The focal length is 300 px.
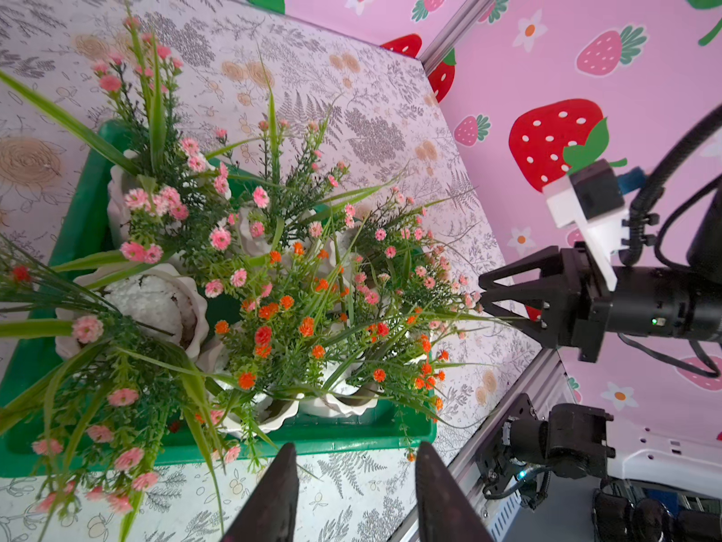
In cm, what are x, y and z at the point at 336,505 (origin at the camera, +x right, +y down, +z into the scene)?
(-2.6, 23.4, 31.5)

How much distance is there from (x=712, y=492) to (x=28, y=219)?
755 mm

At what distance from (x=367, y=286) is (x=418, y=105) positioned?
542 millimetres

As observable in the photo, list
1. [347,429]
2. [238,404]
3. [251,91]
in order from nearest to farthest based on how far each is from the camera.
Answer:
[238,404] → [347,429] → [251,91]

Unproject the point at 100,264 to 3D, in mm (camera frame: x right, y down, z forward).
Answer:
(-160, -3, 186)

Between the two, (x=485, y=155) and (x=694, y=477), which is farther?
(x=485, y=155)

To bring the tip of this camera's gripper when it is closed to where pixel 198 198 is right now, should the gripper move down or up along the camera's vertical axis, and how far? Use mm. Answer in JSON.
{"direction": "up", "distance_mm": 96}

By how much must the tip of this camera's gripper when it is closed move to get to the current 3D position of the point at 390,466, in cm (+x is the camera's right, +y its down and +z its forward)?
(3.6, 17.1, 27.0)

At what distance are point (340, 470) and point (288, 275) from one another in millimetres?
238

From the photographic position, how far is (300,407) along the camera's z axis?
1.036 ft

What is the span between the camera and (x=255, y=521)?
6.2 cm

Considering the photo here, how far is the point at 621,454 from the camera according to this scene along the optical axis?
39.0 cm

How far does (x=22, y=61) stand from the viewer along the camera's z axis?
283mm

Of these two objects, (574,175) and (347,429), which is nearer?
(574,175)

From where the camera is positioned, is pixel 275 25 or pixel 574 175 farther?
pixel 275 25

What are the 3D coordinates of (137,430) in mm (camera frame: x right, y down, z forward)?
(-110, 74, 146)

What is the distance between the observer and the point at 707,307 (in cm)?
22.2

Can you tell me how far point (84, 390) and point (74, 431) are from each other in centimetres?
1.8

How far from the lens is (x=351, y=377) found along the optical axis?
0.259 m

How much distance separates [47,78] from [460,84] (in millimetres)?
770

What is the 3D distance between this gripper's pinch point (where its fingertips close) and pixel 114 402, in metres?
0.117

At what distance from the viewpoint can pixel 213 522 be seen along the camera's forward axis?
0.254 m

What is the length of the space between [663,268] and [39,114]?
55.7cm

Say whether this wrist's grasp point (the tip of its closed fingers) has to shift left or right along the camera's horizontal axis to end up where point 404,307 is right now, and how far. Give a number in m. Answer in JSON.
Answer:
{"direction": "right", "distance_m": 0.036}

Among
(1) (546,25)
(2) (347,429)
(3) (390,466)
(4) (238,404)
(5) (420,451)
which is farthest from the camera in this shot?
(1) (546,25)

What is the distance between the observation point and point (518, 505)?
503mm

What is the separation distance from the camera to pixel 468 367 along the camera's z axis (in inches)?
19.97
